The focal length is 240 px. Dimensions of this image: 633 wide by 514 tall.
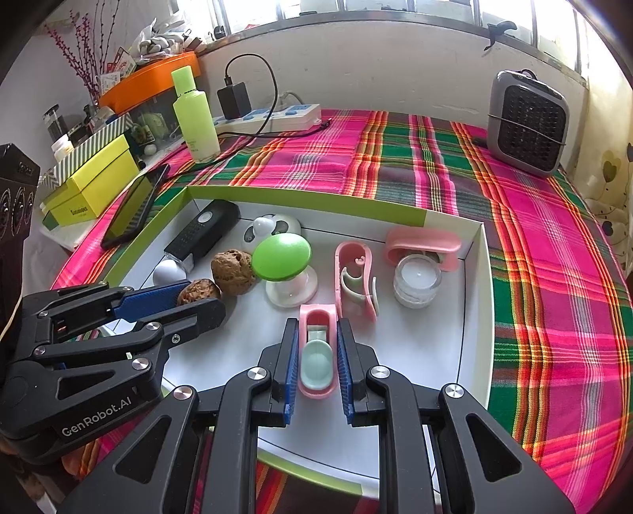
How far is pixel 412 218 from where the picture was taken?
13.8 centimetres

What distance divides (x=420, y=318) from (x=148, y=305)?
16.2 centimetres

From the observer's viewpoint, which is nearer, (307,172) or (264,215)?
(264,215)

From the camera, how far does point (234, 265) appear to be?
0.450 feet

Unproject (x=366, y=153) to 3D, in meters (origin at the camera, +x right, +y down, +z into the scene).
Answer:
(0.060, -0.131, 0.259)

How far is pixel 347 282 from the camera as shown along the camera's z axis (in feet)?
0.44

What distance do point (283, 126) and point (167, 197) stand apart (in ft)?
0.66

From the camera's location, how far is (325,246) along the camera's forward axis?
16.9 centimetres

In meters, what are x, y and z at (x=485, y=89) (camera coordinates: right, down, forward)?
(0.345, -0.356, 0.300)

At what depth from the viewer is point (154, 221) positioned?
0.17 m

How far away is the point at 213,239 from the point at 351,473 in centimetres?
17.8

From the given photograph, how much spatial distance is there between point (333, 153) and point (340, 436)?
0.28 meters

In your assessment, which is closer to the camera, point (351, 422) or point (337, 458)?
point (351, 422)

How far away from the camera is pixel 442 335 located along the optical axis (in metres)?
0.12

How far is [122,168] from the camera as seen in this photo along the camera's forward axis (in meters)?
0.33

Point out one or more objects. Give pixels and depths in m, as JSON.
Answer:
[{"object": "pink clip", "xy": [354, 277], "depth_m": 0.135}, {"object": "candle jar", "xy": [417, 279], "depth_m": 0.123}, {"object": "box", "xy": [475, 316], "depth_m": 0.105}, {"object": "mint insert", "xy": [317, 364], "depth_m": 0.099}]

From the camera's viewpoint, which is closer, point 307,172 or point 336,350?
point 336,350

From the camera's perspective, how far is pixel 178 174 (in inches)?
11.76
